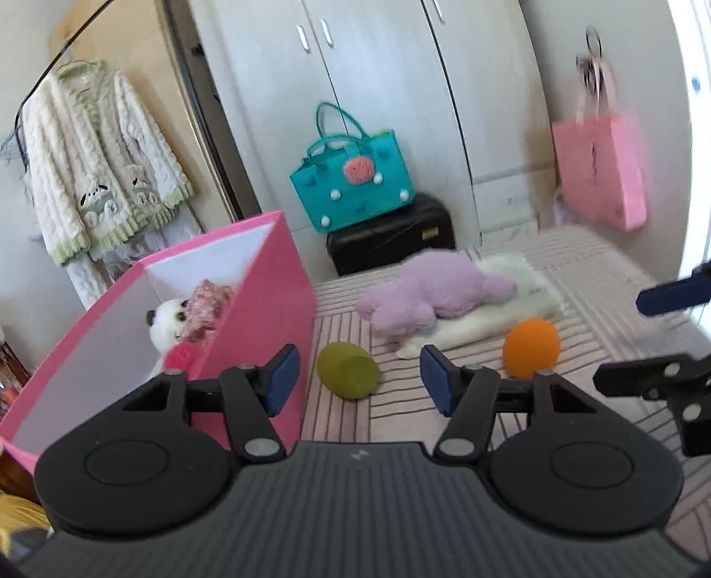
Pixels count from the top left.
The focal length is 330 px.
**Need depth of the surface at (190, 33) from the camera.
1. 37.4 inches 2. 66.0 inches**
1

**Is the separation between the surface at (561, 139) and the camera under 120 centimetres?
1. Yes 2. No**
1

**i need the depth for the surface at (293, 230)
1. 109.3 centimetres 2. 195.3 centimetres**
1

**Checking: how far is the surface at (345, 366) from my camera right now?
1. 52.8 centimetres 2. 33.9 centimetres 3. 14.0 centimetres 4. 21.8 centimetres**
4

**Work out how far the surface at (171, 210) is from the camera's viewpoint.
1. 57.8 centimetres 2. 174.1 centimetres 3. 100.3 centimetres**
3

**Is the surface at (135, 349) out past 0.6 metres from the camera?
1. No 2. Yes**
1

